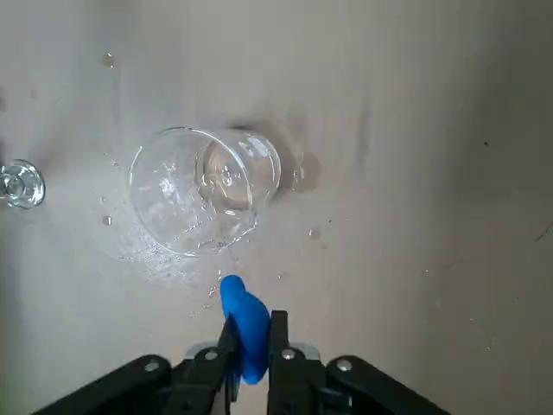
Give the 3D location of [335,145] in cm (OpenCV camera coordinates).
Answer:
(5.5, -6.0, 31.9)

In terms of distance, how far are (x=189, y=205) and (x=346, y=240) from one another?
17.2cm

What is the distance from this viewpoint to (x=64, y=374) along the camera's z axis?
46.6cm

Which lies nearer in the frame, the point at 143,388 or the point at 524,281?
the point at 143,388

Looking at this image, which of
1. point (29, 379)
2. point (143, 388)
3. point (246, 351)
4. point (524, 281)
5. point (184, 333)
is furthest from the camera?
point (29, 379)

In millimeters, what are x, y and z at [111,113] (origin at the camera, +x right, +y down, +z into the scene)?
(-179, -102, 357)

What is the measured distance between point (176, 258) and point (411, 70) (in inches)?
12.15

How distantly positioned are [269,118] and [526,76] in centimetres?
22.2

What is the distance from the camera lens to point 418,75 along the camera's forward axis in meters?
0.291

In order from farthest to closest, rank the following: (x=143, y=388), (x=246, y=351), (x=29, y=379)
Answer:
(x=29, y=379) > (x=246, y=351) > (x=143, y=388)

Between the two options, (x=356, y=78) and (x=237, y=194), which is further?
(x=237, y=194)

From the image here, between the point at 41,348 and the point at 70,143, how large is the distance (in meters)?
0.297

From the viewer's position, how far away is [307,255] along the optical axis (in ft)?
1.158

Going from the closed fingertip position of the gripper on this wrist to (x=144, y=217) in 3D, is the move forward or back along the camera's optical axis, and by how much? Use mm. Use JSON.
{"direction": "forward", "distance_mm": 106}

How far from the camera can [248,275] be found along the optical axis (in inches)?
14.66

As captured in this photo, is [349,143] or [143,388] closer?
[143,388]

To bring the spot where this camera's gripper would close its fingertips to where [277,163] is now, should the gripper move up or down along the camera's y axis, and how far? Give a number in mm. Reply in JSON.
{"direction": "up", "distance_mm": 99}

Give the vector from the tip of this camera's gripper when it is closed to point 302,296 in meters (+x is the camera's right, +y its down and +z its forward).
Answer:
(0.036, 0.041, 0.210)

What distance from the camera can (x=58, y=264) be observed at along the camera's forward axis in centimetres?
42.0

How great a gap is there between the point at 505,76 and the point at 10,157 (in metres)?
0.525

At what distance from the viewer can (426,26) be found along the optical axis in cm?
28.1

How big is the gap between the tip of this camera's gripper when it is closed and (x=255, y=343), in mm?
29

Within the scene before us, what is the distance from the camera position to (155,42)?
12.95 inches

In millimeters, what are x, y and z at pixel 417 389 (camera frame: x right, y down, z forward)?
(155, 199, 367)

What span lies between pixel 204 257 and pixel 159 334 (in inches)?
5.02

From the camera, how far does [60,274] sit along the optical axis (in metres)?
0.424

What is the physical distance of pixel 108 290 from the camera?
1.362ft
